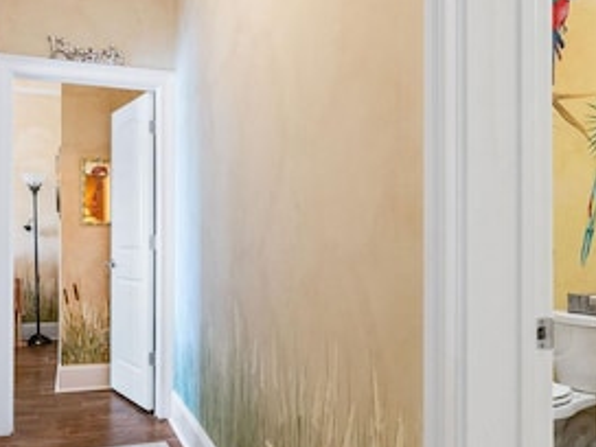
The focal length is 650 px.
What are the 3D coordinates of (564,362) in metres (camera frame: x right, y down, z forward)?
(1.22, 0.64, 2.89)

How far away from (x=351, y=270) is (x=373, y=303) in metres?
0.14

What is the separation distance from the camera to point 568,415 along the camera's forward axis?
2.51m

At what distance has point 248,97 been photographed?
2.41 meters

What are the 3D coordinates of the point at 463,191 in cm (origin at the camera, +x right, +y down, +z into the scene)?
(28, -5, 108)

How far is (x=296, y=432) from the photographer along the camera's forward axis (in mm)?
1859

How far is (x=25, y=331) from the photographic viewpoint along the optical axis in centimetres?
717

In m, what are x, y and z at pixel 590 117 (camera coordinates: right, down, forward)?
(1.35, -0.49, 2.93)

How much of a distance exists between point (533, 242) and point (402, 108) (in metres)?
0.38

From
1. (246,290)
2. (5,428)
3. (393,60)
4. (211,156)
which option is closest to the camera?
(393,60)

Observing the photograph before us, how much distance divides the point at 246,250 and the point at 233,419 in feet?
2.28

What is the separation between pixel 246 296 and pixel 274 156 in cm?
60

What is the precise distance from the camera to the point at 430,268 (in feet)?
3.75

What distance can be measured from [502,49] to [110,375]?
14.1ft

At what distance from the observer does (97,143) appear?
5.26 m

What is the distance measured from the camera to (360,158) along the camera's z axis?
1.49 metres

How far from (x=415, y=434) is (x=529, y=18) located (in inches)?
31.0

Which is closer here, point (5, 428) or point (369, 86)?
point (369, 86)

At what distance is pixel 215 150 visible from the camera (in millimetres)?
2927

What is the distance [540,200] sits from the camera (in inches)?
44.0

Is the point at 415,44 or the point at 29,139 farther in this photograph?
the point at 29,139

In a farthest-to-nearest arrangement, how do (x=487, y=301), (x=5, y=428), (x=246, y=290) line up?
(x=5, y=428) → (x=246, y=290) → (x=487, y=301)

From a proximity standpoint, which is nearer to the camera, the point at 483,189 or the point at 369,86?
the point at 483,189
